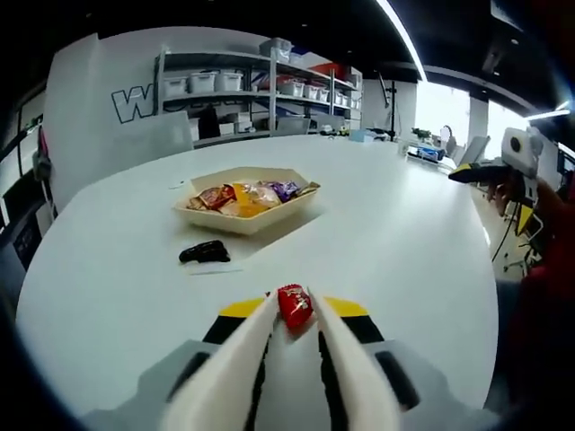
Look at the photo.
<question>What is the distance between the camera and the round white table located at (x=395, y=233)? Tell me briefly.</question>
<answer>About 22.4 cm.</answer>
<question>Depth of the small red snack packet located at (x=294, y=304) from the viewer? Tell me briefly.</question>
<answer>About 12.3 cm.</answer>
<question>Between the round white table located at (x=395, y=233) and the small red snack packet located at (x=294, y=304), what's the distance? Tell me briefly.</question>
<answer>Around 17.4 cm.</answer>
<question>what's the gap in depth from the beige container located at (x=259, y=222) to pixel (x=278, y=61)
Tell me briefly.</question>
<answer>180.9 cm more distance.</answer>
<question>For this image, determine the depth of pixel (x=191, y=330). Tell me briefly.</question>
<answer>Looks like 10.8 cm.</answer>
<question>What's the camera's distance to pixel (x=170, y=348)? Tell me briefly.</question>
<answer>9.0 cm.</answer>
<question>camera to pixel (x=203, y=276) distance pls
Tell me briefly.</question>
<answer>Its depth is about 16.0 cm.</answer>
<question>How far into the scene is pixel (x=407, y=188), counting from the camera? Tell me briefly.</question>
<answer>Maybe 38.9 cm.</answer>
